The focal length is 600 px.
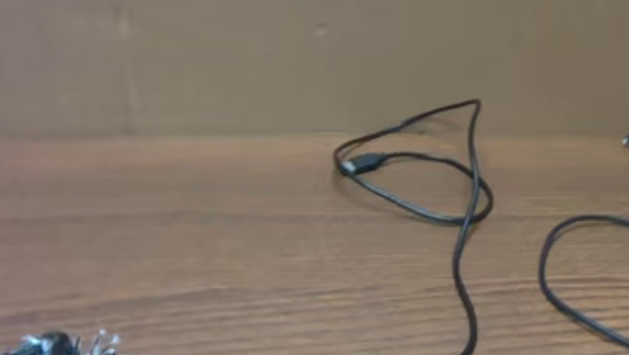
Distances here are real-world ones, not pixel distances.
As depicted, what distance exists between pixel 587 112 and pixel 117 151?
483mm

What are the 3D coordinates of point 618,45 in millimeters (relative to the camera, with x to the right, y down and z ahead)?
(313, -135, 579)

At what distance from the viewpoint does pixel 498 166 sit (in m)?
0.563

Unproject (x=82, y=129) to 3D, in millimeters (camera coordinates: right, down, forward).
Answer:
(-234, -51, 649)

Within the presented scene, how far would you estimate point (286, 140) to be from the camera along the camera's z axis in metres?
0.624

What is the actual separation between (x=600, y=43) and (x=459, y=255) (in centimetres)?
30.5

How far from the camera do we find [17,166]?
58.3 centimetres

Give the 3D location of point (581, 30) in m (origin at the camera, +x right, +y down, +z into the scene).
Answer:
(0.271, -0.149, 0.575)

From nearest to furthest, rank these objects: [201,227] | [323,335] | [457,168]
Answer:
[323,335], [201,227], [457,168]

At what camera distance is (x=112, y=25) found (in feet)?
1.962

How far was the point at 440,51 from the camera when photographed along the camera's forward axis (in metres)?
0.594

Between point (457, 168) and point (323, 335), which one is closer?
point (323, 335)

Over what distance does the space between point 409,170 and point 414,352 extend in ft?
0.763

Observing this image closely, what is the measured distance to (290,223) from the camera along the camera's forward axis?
0.482 metres

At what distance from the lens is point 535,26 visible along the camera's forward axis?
576 millimetres

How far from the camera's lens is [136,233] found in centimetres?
47.8

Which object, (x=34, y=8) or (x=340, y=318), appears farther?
(x=34, y=8)

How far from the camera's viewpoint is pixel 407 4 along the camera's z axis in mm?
575

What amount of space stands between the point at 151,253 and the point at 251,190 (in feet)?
0.363

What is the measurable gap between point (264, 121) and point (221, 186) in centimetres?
12.2

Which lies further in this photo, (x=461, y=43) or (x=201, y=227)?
(x=461, y=43)

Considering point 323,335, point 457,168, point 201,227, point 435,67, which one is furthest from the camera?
point 435,67

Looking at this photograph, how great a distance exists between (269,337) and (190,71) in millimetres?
331
